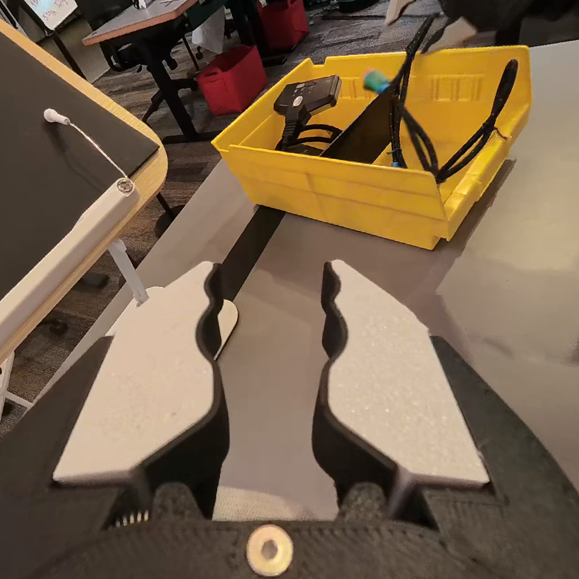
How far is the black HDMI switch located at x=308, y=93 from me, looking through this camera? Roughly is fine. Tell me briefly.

46 centimeters, roughly.

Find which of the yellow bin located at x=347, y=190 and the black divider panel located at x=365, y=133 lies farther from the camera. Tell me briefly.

Looks like the black divider panel.

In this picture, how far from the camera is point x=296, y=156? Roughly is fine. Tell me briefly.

Maybe 37 centimeters.

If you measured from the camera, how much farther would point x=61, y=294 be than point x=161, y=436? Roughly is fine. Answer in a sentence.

Point x=61, y=294 is farther by 20 centimeters.

